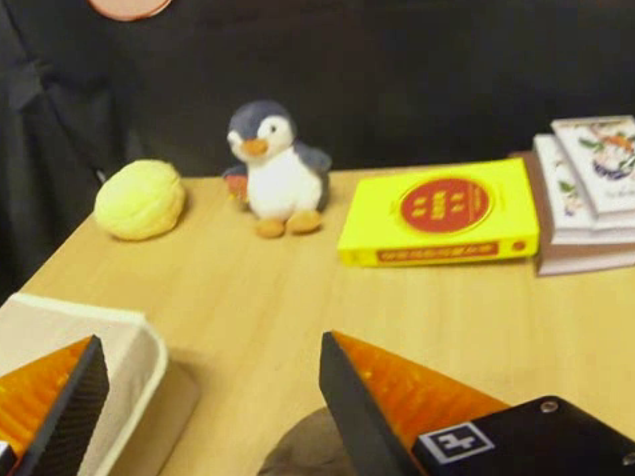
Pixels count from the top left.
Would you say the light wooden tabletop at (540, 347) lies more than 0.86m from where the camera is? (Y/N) N
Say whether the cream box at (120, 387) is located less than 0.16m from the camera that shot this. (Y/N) N
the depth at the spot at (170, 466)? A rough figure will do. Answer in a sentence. From the viewpoint of this photo, the spot at (170, 466) is 0.40m away.
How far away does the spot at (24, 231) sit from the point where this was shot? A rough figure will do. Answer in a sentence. The spot at (24, 231) lies at roughly 1.07m from the camera.
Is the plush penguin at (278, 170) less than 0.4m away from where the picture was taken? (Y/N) N
